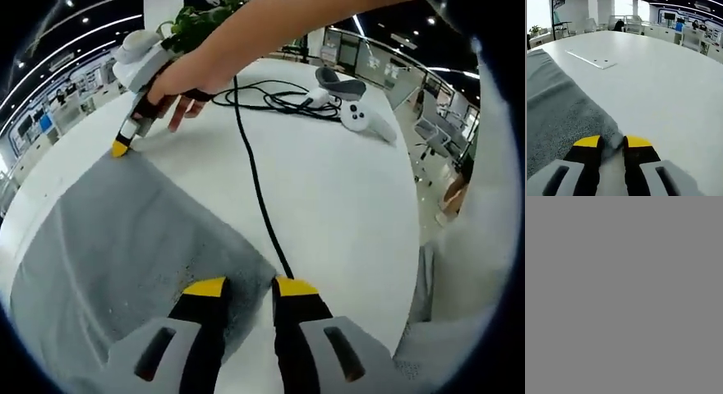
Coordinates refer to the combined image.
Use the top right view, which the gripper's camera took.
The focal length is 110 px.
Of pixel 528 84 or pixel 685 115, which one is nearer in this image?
pixel 685 115

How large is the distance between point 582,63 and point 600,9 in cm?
441.6

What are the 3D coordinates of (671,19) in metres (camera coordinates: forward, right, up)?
(3.868, 2.442, 3.675)

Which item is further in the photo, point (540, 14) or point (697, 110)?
point (540, 14)

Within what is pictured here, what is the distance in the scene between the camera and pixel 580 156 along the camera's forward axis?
0.222 ft

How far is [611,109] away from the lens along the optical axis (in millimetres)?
165

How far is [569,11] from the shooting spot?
298.9cm

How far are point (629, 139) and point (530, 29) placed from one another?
370.9 centimetres

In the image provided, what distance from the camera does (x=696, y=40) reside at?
1607 millimetres

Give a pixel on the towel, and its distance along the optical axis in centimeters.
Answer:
(527,111), 13.4 centimeters

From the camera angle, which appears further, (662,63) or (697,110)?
(662,63)

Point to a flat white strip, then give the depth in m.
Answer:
(592, 59), 0.310 m

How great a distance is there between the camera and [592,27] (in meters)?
2.661

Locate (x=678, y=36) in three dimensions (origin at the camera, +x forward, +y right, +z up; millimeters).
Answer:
(1924, 1259, 1310)

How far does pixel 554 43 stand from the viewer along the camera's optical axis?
571mm

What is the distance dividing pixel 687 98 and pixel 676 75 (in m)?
0.093

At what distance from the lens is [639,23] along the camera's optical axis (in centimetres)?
219.0

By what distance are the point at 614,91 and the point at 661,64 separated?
0.193 metres

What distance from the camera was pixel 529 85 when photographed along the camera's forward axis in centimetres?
19.1
